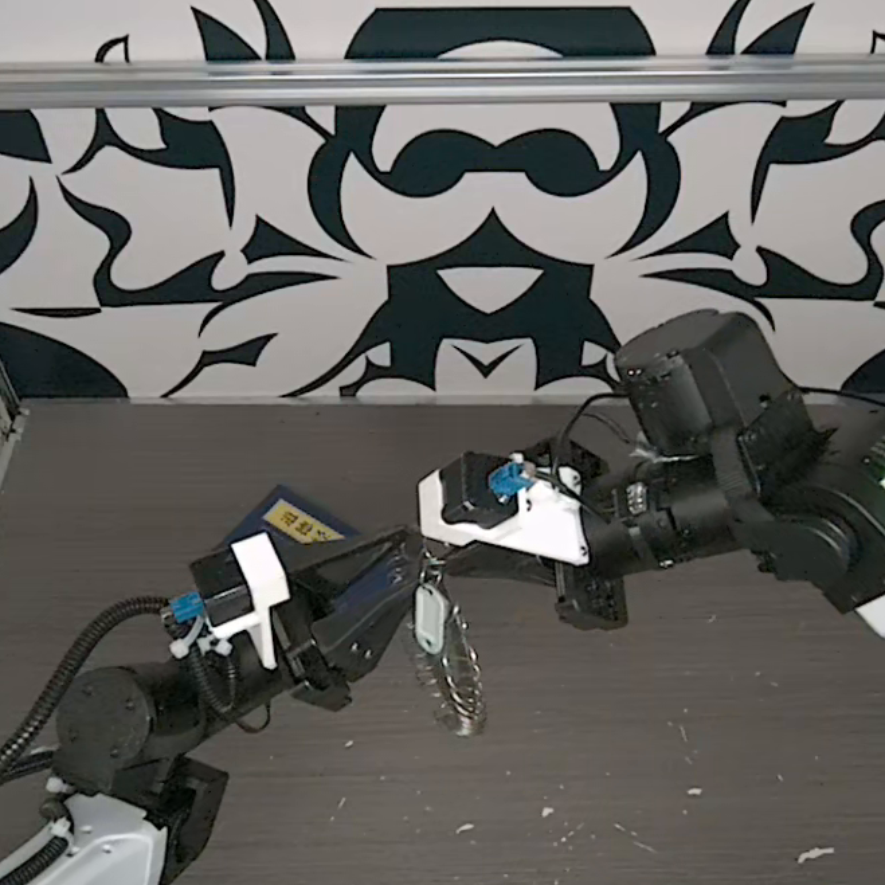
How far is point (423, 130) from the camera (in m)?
1.01
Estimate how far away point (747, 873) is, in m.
0.88
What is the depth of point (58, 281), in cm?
113.7
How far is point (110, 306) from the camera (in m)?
1.17
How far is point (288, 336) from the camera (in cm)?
119.4
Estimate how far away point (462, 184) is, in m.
1.06
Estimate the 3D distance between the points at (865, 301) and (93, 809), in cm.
99.1
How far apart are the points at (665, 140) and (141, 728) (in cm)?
77.8
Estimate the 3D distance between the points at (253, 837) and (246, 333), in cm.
58.0
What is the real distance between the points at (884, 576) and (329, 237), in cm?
80.1
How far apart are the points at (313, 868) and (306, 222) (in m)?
0.65
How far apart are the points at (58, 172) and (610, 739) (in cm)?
78.7
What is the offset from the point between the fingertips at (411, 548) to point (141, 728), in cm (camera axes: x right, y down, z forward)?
-14.4, 9.4, -8.0
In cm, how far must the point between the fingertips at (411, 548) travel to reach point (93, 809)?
24.2
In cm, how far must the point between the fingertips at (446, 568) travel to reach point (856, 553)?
25.3
